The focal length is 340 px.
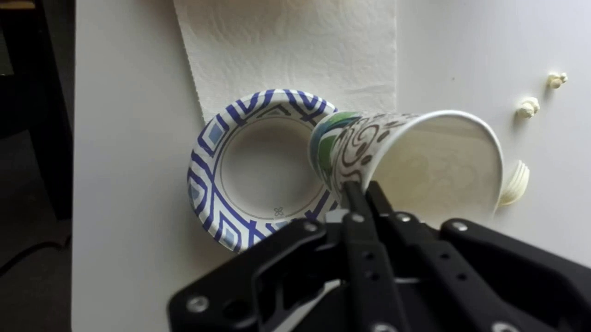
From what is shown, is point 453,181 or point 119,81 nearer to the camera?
point 453,181

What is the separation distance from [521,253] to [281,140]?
8.81 inches

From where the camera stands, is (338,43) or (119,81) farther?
(338,43)

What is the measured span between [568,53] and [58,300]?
145.0 centimetres

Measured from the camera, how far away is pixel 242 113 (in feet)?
0.841

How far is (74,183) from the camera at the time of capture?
0.271 metres

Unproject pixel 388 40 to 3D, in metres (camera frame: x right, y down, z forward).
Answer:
(0.080, -0.114, 0.302)

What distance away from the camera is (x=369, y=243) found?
10.4cm

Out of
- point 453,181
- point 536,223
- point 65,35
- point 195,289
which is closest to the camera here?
point 195,289

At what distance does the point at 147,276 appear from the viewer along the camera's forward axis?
12.21 inches

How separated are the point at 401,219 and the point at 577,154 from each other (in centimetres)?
42.5

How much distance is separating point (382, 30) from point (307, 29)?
6.9cm

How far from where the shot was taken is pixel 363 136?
7.06 inches

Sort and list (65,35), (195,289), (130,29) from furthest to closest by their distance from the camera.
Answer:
(65,35)
(130,29)
(195,289)

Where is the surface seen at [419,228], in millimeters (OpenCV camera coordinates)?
(43, 22, 121)

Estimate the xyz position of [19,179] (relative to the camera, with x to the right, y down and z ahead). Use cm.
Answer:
(-82.9, 3.6, 100.9)

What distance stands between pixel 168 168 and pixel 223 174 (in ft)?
0.150

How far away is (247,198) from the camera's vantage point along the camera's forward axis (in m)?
0.313

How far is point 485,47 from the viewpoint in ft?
1.111

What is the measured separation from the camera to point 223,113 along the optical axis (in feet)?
0.830

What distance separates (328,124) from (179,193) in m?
0.147

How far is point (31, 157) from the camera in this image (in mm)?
1005

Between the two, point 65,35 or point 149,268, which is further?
point 65,35
